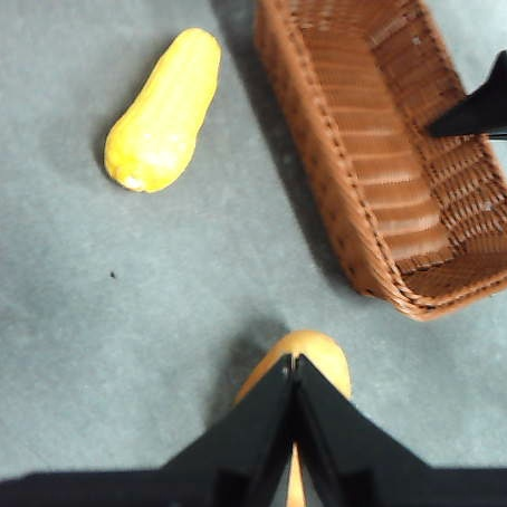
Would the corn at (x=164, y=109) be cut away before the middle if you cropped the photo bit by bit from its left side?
Yes

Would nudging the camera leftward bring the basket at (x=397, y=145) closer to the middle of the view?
No

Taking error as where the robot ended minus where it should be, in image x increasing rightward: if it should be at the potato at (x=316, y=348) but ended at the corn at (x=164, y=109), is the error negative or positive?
Negative

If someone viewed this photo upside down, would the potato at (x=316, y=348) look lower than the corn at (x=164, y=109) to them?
No

